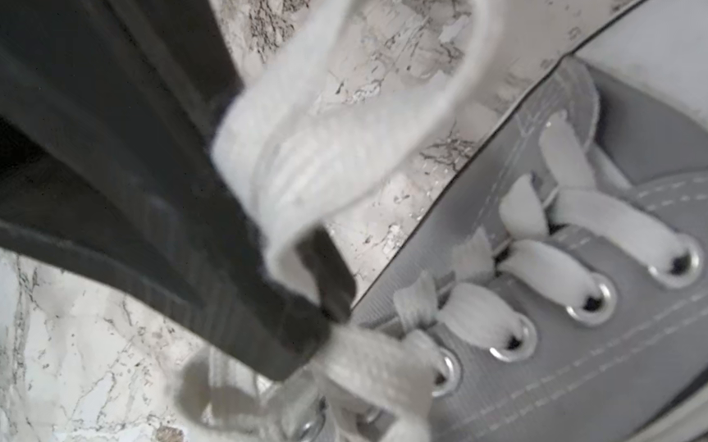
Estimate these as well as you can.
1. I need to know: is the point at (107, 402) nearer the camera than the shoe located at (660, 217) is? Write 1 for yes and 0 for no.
0
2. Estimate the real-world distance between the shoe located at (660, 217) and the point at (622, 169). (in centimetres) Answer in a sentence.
Taking depth into account, the shoe located at (660, 217) and the point at (622, 169) are 1.6 centimetres apart.
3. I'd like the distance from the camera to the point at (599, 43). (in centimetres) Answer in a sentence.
The camera is separated from the point at (599, 43) by 14.2 centimetres.
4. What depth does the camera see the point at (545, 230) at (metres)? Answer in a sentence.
The point at (545, 230) has a depth from the camera of 0.117 metres.
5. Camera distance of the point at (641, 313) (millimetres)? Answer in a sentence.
The point at (641, 313) appears at a camera distance of 104 millimetres.
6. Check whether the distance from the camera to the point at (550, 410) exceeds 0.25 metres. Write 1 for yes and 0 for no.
0
